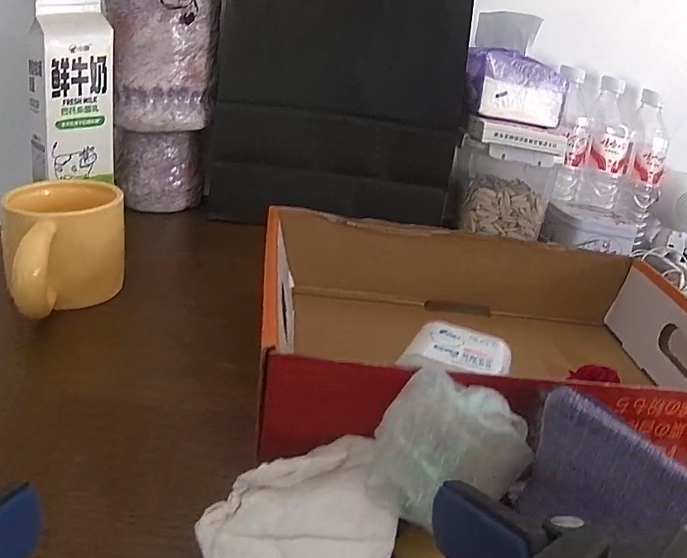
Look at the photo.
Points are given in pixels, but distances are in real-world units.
So how far is the spot at (x=2, y=26) from the spot at (x=671, y=358)? Answer in a sentence. -> That's roughly 81.2 cm.
how far is it the spot at (x=460, y=155) to the spot at (x=238, y=355)
Tell me briefly. -> About 38.5 cm apart.
Is the separation between the spot at (x=460, y=155) and the camera under 160 cm? (Y/N) -> Y
distance the spot at (x=559, y=539) and the spot at (x=55, y=245)
Tell me briefly. -> approx 38.8 cm
Check: the spot at (x=559, y=539) nearer than 6 cm to camera? (Y/N) -> N
How far does the spot at (x=2, y=26) lie from the point of view of this shot? Answer in a sentence. -> It's about 65.0 cm away.
What's the distance to the spot at (x=238, y=355) from the camera position? Answer in a sentence. -> Its depth is about 40.2 cm.
